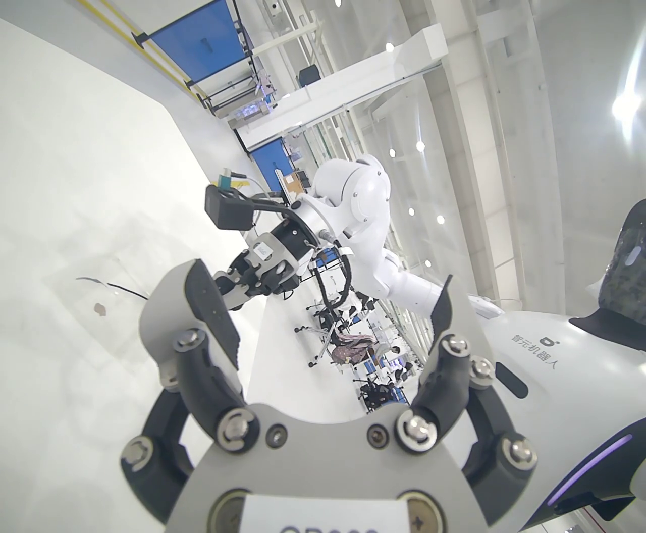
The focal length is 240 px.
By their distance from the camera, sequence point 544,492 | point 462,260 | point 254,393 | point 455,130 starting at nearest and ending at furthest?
point 544,492 < point 254,393 < point 455,130 < point 462,260

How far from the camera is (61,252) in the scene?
0.213 meters

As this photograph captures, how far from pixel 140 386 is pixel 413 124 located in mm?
5727

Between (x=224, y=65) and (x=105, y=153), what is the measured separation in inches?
164.93

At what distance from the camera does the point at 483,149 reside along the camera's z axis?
3.923 m

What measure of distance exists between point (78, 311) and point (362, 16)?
598.9cm

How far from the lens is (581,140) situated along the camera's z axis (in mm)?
2491

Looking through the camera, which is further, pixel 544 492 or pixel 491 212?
pixel 491 212

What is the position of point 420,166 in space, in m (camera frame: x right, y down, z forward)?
(2.013, -2.167, 5.201)

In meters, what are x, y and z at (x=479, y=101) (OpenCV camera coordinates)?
(2.350, -2.570, 3.590)

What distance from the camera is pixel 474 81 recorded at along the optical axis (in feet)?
11.322

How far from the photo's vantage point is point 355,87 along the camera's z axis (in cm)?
427.9

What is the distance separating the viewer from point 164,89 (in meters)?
2.561

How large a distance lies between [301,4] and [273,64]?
1120 mm

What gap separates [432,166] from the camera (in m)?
4.919

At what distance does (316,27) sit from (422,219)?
14.559 feet

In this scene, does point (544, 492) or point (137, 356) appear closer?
point (137, 356)

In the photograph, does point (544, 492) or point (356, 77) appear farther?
point (356, 77)

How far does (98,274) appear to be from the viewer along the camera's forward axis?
242 millimetres

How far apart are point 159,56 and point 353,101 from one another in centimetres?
313.0

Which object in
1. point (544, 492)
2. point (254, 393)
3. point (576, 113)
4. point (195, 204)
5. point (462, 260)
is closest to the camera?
point (544, 492)

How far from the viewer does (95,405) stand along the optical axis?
0.605 feet

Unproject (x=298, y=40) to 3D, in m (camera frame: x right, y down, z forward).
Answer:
(-0.589, -4.436, 4.515)
